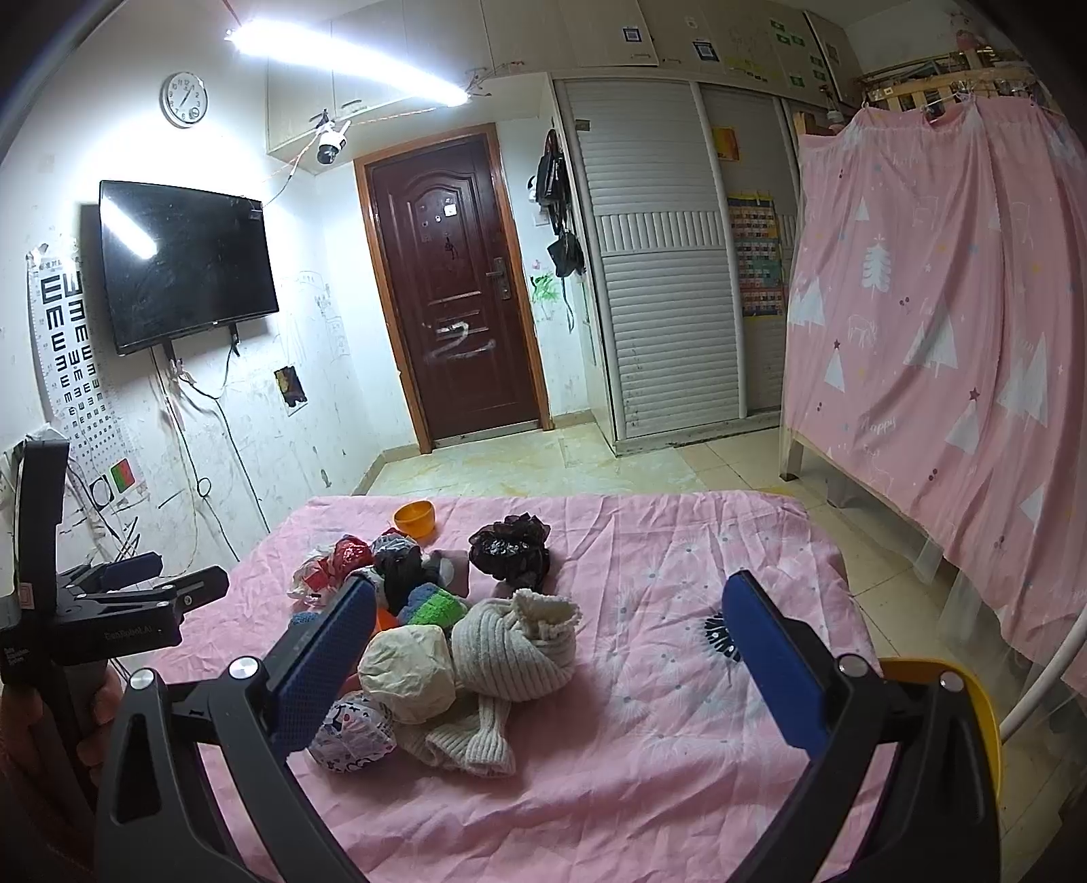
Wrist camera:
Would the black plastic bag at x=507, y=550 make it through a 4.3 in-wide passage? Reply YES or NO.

YES

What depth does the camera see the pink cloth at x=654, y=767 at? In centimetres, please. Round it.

I'd estimate 15 cm.

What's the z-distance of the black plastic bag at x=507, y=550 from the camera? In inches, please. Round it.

The camera is 11 in from the black plastic bag at x=507, y=550.

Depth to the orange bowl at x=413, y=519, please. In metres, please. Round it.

That's 0.37 m.

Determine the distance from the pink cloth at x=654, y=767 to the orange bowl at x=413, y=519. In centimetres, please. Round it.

It comes to 30 cm.

